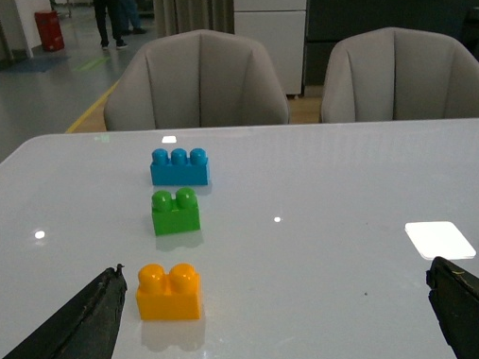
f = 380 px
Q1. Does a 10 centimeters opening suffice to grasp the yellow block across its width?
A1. yep

